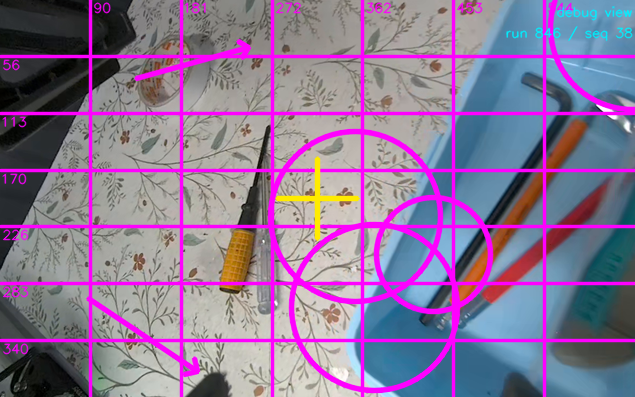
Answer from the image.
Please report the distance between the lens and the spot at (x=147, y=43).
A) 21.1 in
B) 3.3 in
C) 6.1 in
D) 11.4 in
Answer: A)
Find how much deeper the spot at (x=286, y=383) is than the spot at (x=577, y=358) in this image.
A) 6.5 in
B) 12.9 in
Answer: A)
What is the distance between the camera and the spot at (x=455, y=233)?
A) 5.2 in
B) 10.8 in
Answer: B)
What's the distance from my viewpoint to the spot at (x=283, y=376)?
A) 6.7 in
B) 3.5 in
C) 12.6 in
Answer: C)
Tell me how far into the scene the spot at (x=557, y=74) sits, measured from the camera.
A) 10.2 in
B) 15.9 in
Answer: A)
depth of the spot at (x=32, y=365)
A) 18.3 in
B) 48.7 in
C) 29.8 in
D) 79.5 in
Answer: A)
